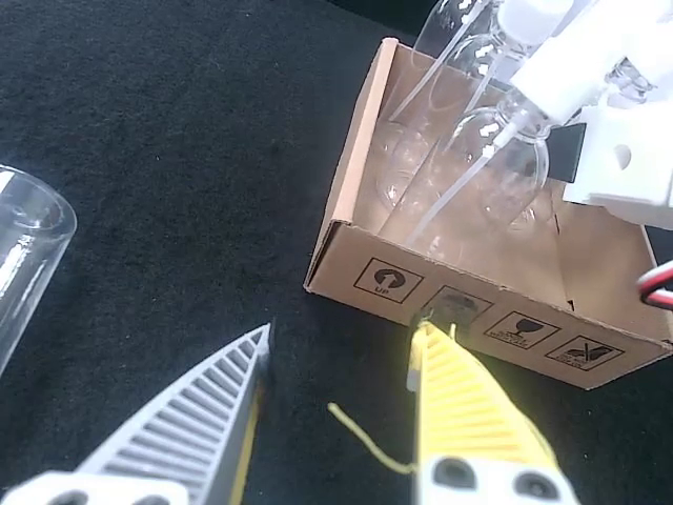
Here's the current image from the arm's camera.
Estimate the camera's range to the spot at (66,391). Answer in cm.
approximately 16.6 centimetres
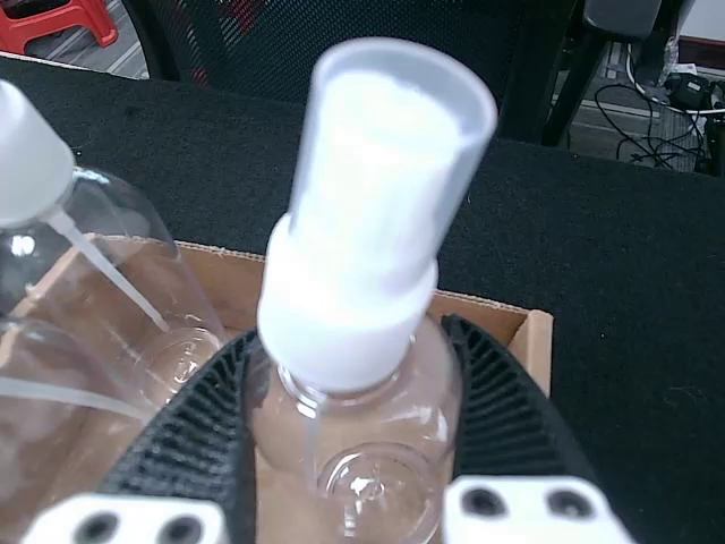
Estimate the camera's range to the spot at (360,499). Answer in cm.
approximately 10.2 centimetres
